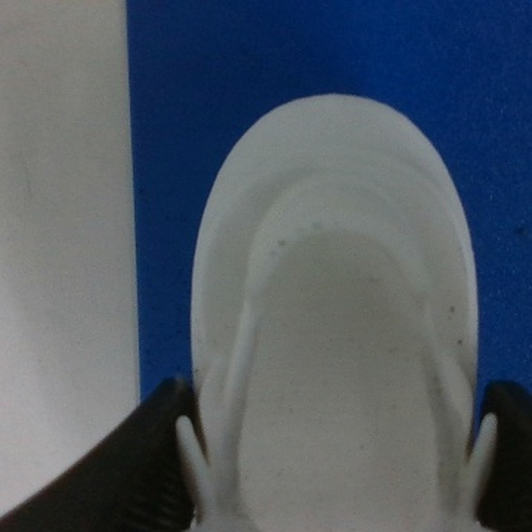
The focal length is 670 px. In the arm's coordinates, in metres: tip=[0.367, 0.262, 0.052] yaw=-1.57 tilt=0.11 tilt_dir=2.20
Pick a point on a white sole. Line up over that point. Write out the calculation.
White sole: at (333, 309)
Going straight down, the gripper lands at: (328, 449)
Error right in the picture ≈ 0.001 m
Error up in the picture ≈ 0.029 m
Picture right, in the arm's axes = (cos(yaw), sin(yaw)) = (cos(-1.57), sin(-1.57)) = (0.001, -1.000)
Picture up, in the arm's axes = (-sin(yaw), cos(yaw)) = (1.000, 0.001)
Move = error right · picture right + error up · picture up = 0.001 · (0.001, -1.000) + 0.029 · (1.000, 0.001) = (0.029, -0.001) m
Target = tip + move = (0.367, 0.262) + (0.029, -0.001) = (0.396, 0.261) m
Length of the move = √(0.029² + (-0.001)²) = 0.029 m
Already lined up (within 0.02 m)? 0.029 ≥ 0.02, so no
